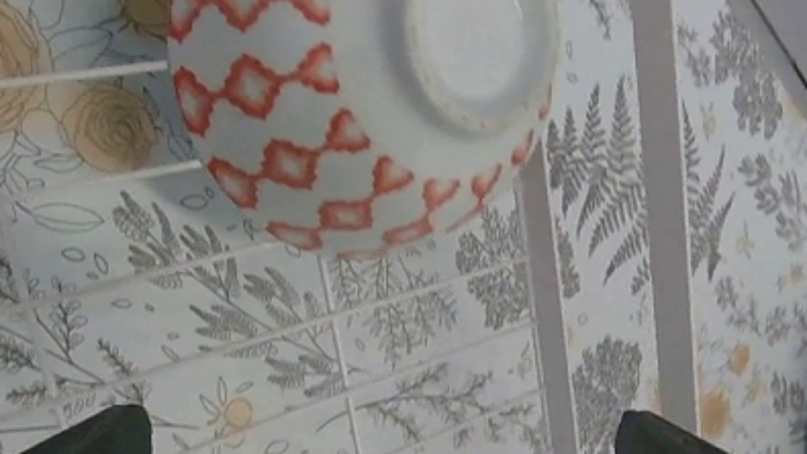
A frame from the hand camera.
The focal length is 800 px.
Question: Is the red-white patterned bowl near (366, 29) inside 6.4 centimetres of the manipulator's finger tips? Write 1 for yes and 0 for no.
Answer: 0

